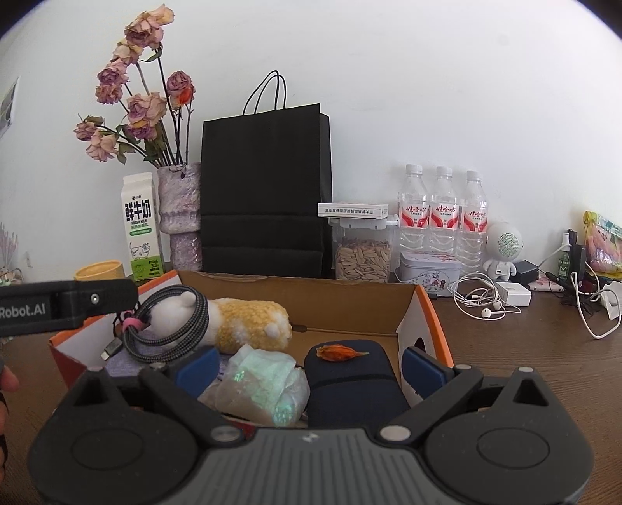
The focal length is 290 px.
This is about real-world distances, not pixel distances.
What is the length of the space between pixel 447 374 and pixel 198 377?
0.093m

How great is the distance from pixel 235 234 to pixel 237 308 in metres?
0.307

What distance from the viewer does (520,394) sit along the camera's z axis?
0.223 ft

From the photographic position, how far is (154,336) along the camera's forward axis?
228 mm

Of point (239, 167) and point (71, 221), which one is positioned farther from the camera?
point (71, 221)

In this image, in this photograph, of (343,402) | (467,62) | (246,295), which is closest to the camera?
(343,402)

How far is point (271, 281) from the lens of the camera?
1.161 feet

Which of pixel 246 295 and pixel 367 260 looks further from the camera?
pixel 367 260

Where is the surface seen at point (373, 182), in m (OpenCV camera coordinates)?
(0.126, -0.200, 0.560)

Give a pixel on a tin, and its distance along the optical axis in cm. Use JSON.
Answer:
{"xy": [429, 267], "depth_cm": 45.6}

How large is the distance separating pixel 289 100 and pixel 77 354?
0.596m

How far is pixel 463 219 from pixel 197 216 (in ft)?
1.761

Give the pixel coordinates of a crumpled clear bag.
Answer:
(260,382)

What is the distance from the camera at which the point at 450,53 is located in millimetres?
423

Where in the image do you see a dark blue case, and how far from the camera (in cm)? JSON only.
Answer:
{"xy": [350, 382], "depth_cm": 19.8}

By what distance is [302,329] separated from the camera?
36.0 centimetres

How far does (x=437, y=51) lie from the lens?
428 millimetres

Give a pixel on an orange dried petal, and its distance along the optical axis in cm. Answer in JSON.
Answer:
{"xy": [338, 352], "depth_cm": 22.3}

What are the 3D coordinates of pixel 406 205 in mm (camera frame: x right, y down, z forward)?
(180, -143, 517)

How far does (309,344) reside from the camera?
1.096 ft

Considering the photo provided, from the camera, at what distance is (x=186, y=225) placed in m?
0.557
